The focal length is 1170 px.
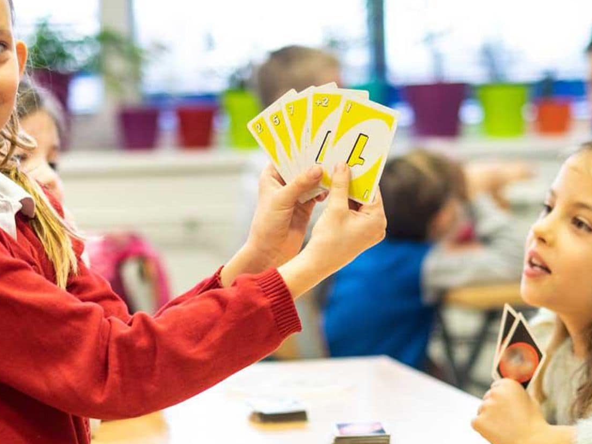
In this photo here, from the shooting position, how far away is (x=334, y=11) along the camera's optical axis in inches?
214

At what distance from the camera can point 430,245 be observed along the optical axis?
4.01 m

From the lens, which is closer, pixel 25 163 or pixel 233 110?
pixel 25 163

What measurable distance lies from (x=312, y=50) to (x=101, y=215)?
122cm

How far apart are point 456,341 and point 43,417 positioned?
422 centimetres

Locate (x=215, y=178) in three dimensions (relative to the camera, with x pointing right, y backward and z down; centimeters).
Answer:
(-35, -504, -19)

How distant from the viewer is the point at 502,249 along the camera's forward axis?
4434 mm

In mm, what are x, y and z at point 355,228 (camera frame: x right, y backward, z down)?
(71, -1407, 8)

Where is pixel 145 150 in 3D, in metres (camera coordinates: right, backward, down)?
(-0.67, -5.19, -0.32)

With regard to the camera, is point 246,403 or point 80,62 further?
point 80,62

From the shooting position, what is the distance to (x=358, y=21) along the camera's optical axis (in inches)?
216

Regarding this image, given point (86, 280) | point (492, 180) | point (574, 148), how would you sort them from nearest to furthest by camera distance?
1. point (86, 280)
2. point (574, 148)
3. point (492, 180)

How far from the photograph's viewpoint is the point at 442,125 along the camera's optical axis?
17.7ft

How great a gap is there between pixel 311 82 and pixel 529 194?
1169mm

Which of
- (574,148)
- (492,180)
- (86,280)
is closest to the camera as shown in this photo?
(86,280)

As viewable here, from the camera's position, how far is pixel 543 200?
187 inches

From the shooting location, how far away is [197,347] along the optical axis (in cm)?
130

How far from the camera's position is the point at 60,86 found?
4.97m

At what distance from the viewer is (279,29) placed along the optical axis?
5.35 m

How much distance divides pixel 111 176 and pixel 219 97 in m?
0.72

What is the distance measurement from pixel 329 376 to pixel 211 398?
0.96 feet

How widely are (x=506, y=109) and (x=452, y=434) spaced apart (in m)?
3.68

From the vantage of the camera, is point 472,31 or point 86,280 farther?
point 472,31
